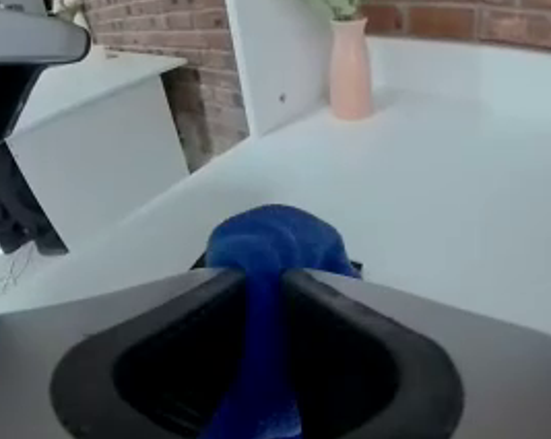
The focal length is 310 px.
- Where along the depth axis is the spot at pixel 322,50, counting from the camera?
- Roughly 0.412 metres from the viewpoint.
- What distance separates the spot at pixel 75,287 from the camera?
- Approximately 0.245 metres.
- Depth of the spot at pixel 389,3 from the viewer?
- 0.424 metres.
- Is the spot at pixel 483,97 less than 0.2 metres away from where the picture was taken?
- No.
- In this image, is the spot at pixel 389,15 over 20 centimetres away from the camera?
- Yes.
